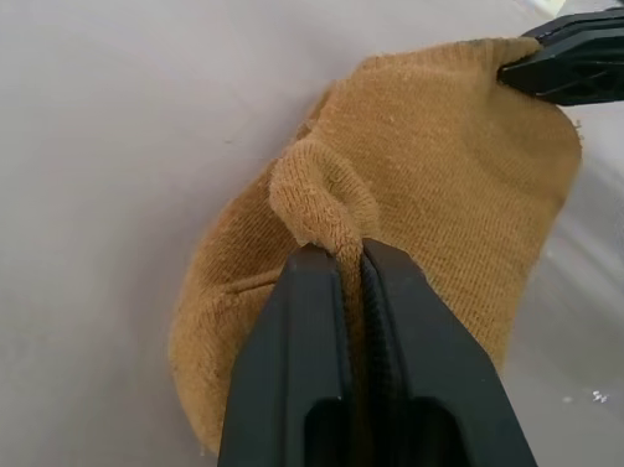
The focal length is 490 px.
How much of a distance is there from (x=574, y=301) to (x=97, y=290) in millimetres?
192

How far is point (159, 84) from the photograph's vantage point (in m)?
0.174

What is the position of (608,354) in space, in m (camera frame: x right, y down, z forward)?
(0.121, 0.050, 0.204)

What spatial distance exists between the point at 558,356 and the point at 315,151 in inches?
5.30

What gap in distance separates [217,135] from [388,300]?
0.117 metres

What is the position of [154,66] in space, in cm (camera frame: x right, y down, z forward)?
(-5.8, -6.2, 17.8)

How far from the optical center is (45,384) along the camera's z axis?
105 millimetres

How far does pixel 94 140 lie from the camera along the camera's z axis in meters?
0.147

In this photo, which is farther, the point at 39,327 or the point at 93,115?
the point at 93,115

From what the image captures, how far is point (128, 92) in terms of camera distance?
0.541ft

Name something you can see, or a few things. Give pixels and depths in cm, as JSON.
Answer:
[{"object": "sock", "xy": [421, 181], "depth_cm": 13.8}]

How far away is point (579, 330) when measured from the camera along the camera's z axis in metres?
0.204

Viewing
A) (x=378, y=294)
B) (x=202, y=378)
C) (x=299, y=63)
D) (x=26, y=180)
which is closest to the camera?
(x=378, y=294)

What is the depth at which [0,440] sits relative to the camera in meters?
0.096

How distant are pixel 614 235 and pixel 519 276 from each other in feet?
0.522

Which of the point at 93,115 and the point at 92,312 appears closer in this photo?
the point at 92,312

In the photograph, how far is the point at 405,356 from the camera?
0.064 meters

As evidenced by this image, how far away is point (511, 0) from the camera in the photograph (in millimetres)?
419
